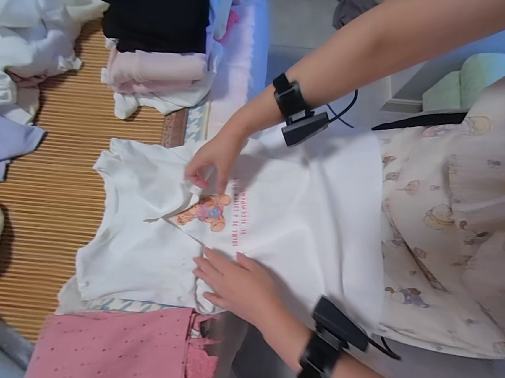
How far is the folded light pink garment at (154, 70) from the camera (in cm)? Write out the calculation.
Opposite edges: (103, 70), (204, 76)
Physical size ≈ 21.6 cm
Apparent size = √((204 - 103)² + (76 - 70)²) = 101 px
Focal length ≈ 220 px
Distance = focal length · physical size / apparent size = 220 · 21.6 / 101 = 47.0 cm
